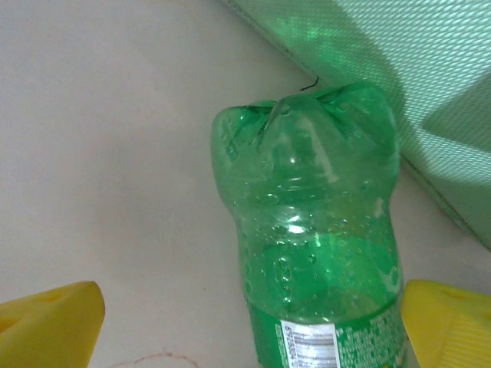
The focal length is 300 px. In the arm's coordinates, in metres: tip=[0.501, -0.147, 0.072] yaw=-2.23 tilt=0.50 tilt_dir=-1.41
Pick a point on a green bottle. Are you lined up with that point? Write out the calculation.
Green bottle: at (314, 230)
Where the gripper would land: (215, 251)
Offset right in the picture ≈ 0.020 m
Offset up in the picture ≈ 0.020 m
Picture right, in the arm's axes = (cos(yaw), sin(yaw)) = (cos(-2.23), sin(-2.23)) = (-0.612, -0.790)
Picture up, in the arm's axes = (-sin(yaw), cos(yaw)) = (0.790, -0.612)
Move = offset right × picture right + offset up × picture up = 0.020 × (-0.612, -0.790) + 0.020 × (0.790, -0.612) = (0.004, -0.028) m
New position = tip + move = (0.501, -0.147) + (0.004, -0.028) = (0.505, -0.175) m
Distance to move = √(0.004² + (-0.028)²) = 0.028 m
Lined up (within 0.02 m)? 0.028 ≥ 0.02, so no
